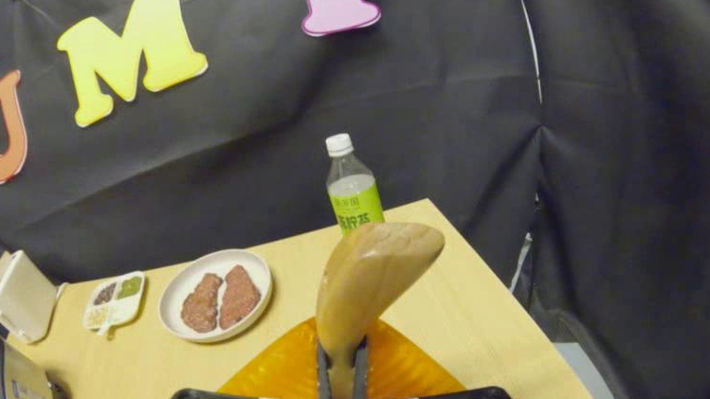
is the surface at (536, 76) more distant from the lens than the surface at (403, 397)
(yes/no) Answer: Yes.
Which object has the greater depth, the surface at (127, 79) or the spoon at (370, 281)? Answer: The surface at (127, 79).
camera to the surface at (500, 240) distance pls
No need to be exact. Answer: Approx. 849mm.
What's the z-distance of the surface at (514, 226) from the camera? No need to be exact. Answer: Approx. 830mm.
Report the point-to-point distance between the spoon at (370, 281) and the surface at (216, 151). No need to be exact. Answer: Approx. 593mm.
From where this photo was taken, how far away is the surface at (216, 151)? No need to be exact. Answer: Approx. 584mm.
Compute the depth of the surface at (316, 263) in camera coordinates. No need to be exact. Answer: Approx. 475mm.
